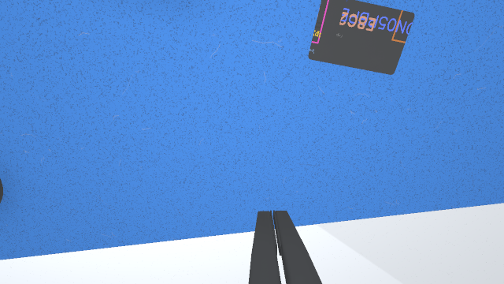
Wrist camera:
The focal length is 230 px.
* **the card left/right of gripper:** Right
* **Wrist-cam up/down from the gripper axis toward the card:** Up
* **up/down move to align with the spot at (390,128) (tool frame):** Up 0.010 meters
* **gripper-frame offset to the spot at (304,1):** Right 0.037 meters, then up 0.126 meters, then forward 0.127 meters
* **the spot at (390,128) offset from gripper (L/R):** Right 0.136 meters
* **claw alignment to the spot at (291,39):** Right 0.028 meters, then up 0.095 meters
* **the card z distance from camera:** 0.209 meters
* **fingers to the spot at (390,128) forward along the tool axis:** 0.129 meters
